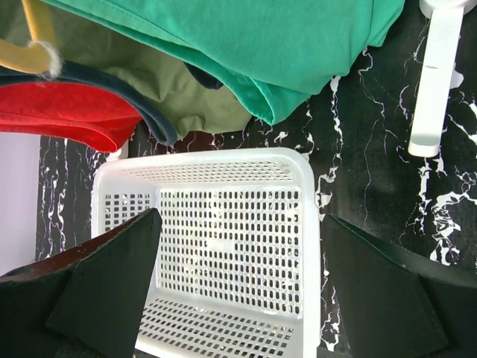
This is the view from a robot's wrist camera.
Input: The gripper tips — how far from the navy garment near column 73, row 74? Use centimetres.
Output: About 23.9 cm.
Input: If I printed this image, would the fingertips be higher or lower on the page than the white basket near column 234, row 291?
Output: Higher.
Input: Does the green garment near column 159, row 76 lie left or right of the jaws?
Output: Left.
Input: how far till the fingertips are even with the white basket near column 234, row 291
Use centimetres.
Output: About 7.9 cm.
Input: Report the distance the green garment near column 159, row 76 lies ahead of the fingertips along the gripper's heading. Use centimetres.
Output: About 26.9 cm.
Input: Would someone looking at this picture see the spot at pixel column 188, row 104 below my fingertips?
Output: No.
